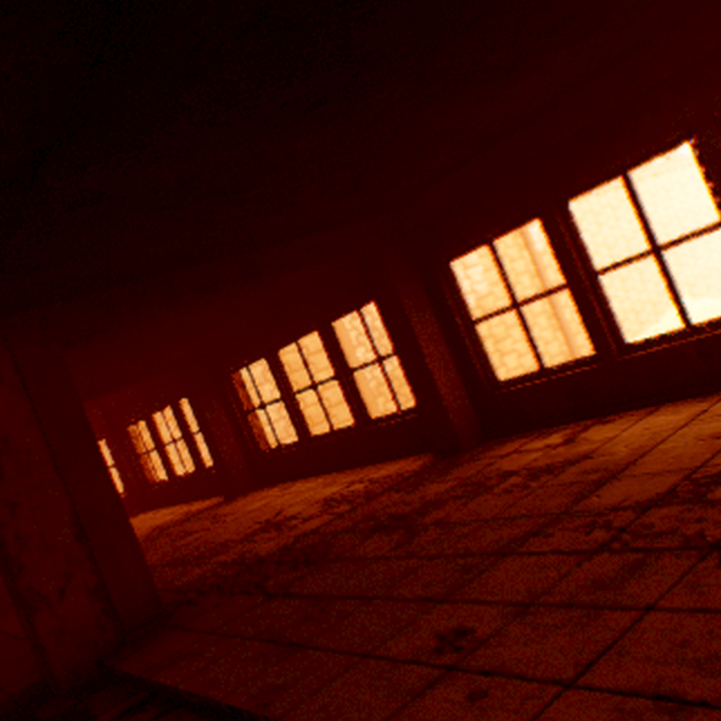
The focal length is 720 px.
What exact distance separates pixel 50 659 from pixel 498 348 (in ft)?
199

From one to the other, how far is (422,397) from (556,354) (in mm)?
62604

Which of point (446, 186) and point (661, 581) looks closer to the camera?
point (661, 581)

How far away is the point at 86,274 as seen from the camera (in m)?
5.02

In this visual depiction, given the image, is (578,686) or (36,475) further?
(36,475)

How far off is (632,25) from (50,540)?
17.5 ft

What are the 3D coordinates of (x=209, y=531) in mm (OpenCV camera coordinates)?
(-1977, 2216, 8943)

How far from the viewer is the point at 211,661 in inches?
158

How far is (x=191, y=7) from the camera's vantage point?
2.48 meters

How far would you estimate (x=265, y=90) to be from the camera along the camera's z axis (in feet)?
11.2

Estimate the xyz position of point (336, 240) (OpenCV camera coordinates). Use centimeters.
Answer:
(-29, -122, 749)

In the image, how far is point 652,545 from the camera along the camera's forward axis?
3536mm

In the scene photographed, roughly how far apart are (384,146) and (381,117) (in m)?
0.67

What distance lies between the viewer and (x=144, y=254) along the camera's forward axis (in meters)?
5.19

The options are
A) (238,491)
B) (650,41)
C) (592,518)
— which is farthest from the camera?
(238,491)

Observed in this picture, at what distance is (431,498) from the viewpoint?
618 cm

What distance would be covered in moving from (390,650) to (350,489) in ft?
15.8

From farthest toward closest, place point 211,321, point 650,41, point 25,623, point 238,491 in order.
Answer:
point 238,491 > point 211,321 > point 650,41 > point 25,623

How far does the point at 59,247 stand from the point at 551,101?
415 cm

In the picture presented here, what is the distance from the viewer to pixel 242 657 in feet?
12.9

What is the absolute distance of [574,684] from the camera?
100 inches

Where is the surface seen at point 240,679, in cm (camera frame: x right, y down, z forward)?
(-63, 166, 360)

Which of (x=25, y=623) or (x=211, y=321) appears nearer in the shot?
(x=25, y=623)
